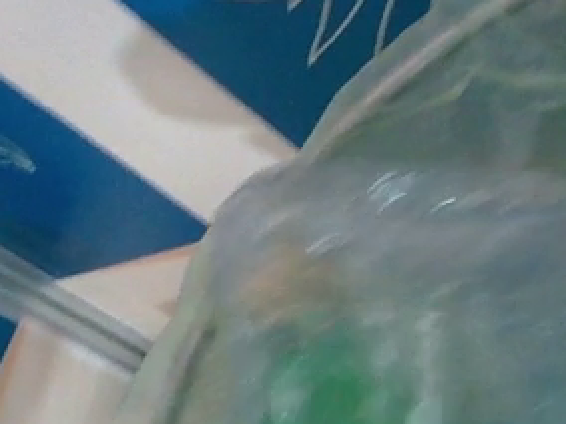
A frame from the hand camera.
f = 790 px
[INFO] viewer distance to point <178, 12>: 37.6 cm
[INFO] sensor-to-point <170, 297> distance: 69.3 cm
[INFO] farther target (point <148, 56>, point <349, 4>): point <148, 56>
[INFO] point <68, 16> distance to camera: 39.7 cm
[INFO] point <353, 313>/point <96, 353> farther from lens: point <96, 353>
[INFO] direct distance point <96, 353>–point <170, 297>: 14.6 cm
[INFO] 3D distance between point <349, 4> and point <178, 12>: 8.6 cm
